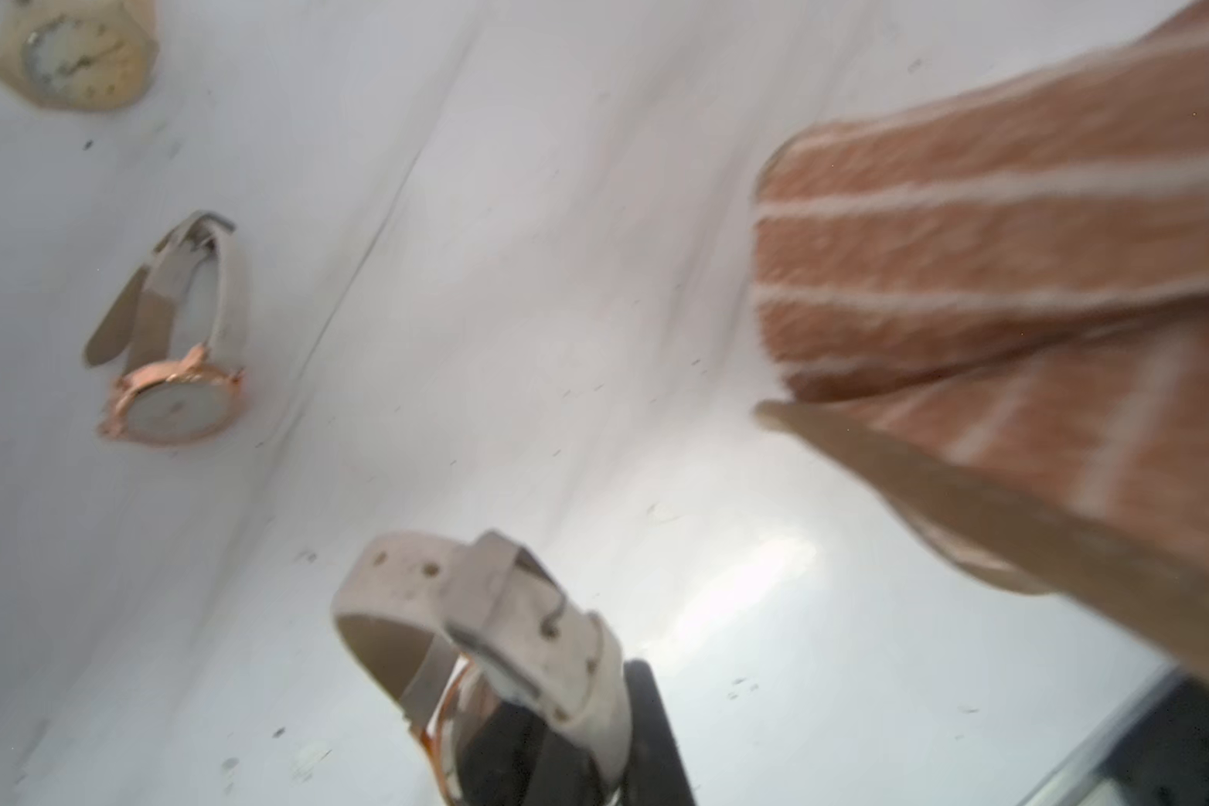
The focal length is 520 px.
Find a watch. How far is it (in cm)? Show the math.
Pixel: (174, 399)
Opposite edges: (161, 445), (168, 233)
Size in pixels = √((168 − 161)² + (445 − 233)²) = 212 px
True size ≈ 6.1 cm
Distance from the camera = focal length × true size ÷ size in pixels = 520 × 6.1 ÷ 212 = 15.0 cm
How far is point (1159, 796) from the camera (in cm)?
20.8
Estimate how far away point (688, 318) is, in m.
0.189
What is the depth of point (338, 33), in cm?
17.2
